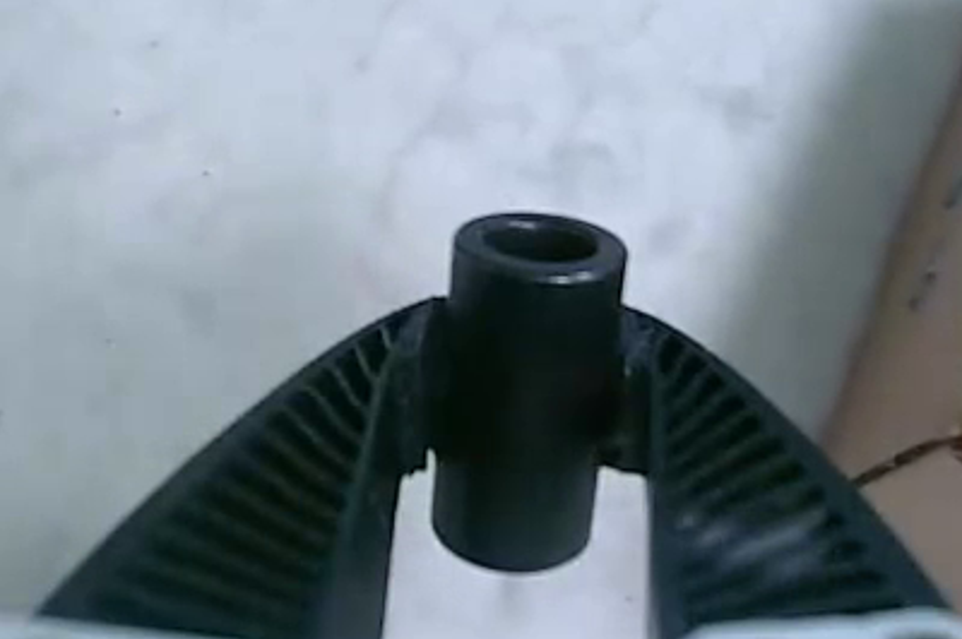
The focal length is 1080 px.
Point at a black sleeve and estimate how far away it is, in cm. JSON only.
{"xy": [530, 385], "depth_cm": 12.0}
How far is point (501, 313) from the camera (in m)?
0.119
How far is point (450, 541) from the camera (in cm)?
12.7
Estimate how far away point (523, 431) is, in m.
0.122
